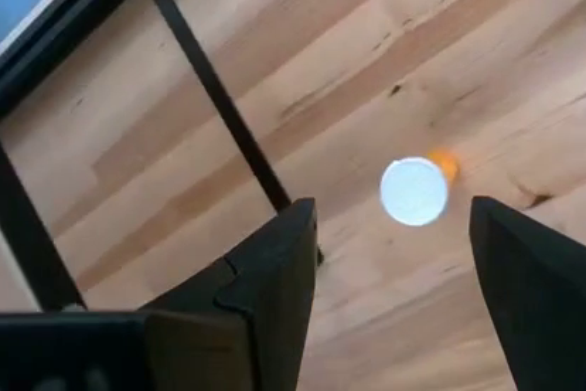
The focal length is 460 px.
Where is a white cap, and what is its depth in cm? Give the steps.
Pixel: (412, 184)
Endpoints: (414, 157), (414, 225)
Apparent size = 225 - 157 = 68 px
True size: about 2.7 cm
Distance = focal length * true size / apparent size = 460 * 2.7 / 68 = 18.3 cm
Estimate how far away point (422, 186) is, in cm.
17.9
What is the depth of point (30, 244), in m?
0.139
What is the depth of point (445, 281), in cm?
24.2
